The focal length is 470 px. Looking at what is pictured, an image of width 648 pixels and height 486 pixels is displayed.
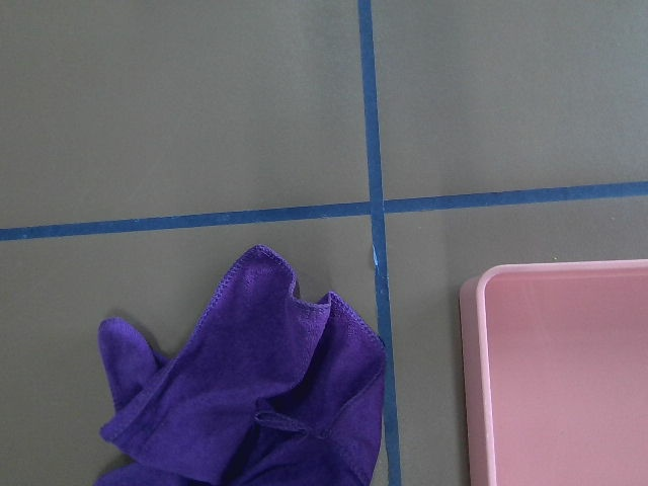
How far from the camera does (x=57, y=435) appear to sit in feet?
1.236

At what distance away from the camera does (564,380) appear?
334 millimetres

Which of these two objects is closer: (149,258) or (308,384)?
(308,384)

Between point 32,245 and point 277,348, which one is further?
point 32,245

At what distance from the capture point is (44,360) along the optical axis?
0.380 meters

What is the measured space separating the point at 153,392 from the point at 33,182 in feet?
0.661

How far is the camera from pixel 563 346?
0.336 meters

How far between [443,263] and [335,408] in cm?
13.4

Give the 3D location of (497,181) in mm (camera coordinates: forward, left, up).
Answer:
(350, -129, 45)

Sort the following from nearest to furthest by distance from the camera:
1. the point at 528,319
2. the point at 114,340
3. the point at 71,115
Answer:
the point at 528,319
the point at 114,340
the point at 71,115

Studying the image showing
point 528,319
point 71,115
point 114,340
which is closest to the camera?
point 528,319

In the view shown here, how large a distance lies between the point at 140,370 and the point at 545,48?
39.4cm

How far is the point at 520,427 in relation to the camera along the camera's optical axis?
33.6cm

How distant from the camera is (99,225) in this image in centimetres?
38.1

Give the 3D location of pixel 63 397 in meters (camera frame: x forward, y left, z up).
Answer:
(0.378, 0.212, -0.126)

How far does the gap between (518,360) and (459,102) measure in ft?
0.645

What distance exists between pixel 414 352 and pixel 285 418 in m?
0.107

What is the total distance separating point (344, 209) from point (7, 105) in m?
0.300

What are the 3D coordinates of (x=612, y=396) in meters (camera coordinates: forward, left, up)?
(0.330, -0.203, -0.110)

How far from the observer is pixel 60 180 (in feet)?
1.266

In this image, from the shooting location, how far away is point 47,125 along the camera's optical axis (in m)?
0.390

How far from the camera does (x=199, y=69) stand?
1.243 ft
